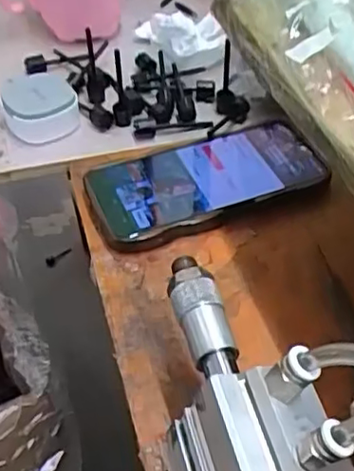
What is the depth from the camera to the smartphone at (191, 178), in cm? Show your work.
Opposite edges: (95, 218), (318, 155)
Real size across the line of sight ~ 16.3 cm
Size in the image = sqrt((318 - 95)**2 + (218 - 155)**2) = 232 px
Focal length ~ 630 px
Depth = focal length * real size / size in the image = 630 * 16.3 / 232 = 44.3 cm
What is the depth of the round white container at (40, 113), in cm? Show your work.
Opposite edges: (0, 108), (79, 108)
Real size across the line of sight ~ 6.2 cm
Size in the image = 79 - 0 = 79 px
Depth = focal length * real size / size in the image = 630 * 6.2 / 79 = 49.4 cm
